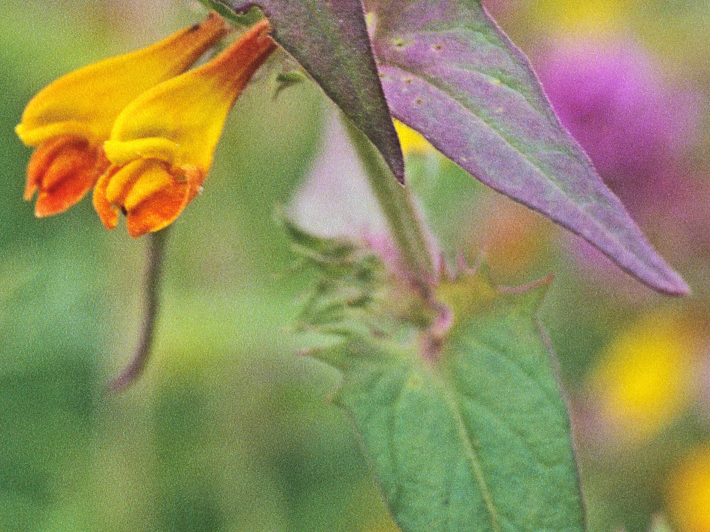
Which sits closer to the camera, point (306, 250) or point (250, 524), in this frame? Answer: point (306, 250)
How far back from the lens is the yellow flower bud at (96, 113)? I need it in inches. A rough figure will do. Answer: 6
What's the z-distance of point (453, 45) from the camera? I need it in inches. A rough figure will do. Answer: 6
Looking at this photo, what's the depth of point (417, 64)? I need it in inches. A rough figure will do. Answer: 6
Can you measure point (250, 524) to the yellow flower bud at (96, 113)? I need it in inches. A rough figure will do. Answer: 7
